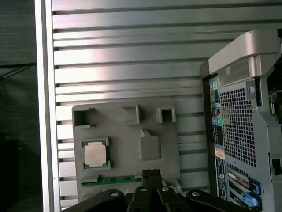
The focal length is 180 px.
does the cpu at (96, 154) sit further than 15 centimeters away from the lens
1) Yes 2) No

1

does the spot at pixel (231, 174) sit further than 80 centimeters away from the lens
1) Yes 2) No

2

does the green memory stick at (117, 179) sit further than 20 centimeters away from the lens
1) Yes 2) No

1

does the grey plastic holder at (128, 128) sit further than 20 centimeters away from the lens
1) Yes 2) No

1

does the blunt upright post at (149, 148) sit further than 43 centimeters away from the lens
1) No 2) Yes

1

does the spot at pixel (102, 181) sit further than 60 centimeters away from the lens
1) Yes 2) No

2

